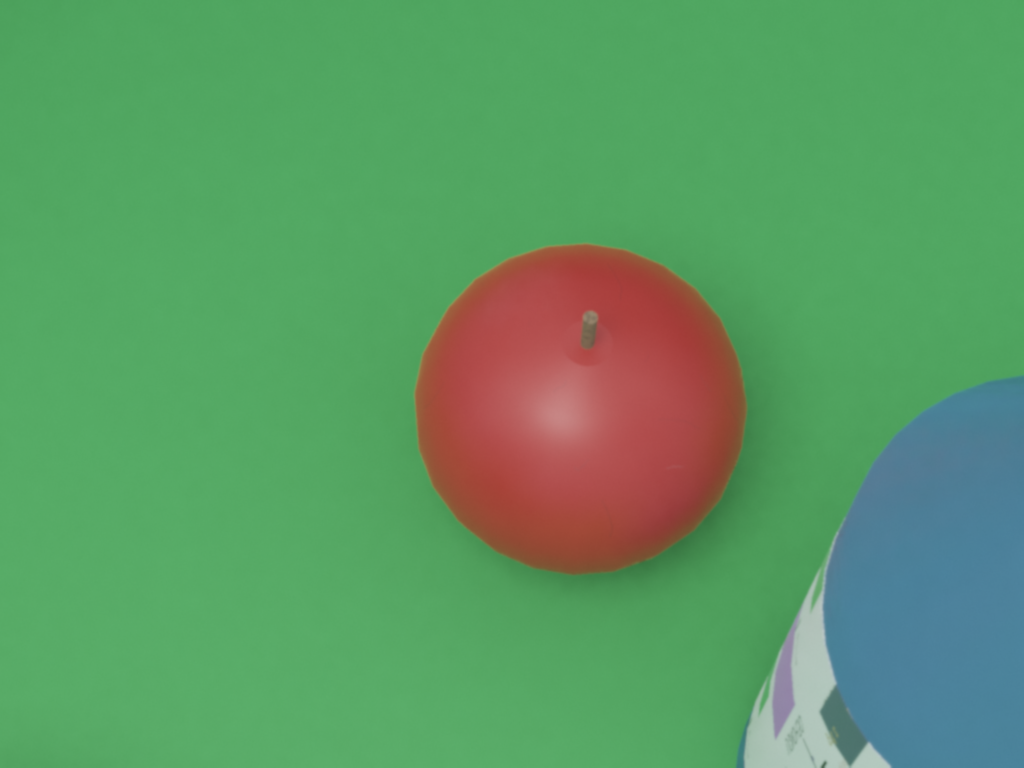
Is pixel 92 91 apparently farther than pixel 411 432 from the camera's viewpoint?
Yes

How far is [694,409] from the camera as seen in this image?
347 millimetres

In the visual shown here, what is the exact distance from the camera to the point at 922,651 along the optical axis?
0.25 metres

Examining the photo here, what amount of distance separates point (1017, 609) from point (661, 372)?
0.12 metres

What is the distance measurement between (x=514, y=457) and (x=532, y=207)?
91 mm

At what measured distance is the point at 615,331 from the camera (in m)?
0.35

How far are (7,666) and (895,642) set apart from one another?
7.60 inches

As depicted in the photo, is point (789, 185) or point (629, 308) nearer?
point (629, 308)

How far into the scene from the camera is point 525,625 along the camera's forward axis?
0.38m

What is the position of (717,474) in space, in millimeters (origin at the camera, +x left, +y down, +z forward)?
(-37, 16, 356)

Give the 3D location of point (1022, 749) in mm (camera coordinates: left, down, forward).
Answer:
(-63, 45, 244)

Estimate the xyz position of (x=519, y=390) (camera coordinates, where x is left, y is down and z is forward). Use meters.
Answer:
(-0.001, 0.001, 0.343)

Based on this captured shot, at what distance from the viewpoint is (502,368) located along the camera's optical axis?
1.134ft

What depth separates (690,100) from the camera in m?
0.43

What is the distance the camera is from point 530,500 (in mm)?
346

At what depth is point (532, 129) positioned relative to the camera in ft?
1.41

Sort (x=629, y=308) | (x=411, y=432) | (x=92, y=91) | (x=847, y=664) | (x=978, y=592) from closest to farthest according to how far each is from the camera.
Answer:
(x=978, y=592)
(x=847, y=664)
(x=629, y=308)
(x=411, y=432)
(x=92, y=91)

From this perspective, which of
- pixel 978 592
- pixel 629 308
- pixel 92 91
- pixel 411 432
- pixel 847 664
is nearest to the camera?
pixel 978 592

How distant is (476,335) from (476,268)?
65 millimetres

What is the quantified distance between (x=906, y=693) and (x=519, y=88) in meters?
0.21

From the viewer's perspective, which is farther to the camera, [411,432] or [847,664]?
[411,432]

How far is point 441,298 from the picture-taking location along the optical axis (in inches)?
16.19

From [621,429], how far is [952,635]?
10.7 centimetres
